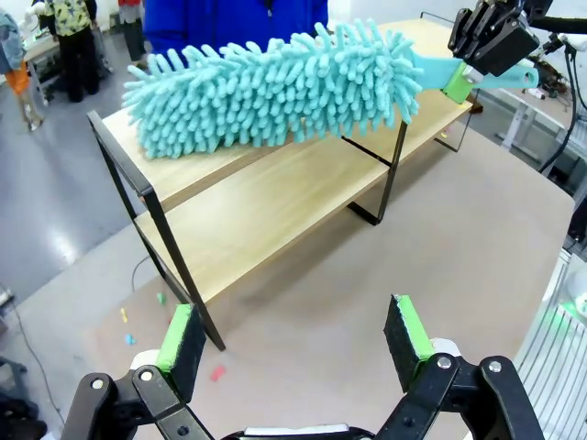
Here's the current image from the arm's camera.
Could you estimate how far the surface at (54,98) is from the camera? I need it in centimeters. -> Close to 271.7cm.
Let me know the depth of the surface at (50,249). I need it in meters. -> Its depth is about 1.516m.
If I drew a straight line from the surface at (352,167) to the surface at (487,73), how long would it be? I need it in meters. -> Around 0.342m.
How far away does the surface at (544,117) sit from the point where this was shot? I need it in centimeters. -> The depth is 243.2cm.
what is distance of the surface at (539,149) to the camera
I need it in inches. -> Roughly 87.7in.
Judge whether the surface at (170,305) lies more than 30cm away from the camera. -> yes
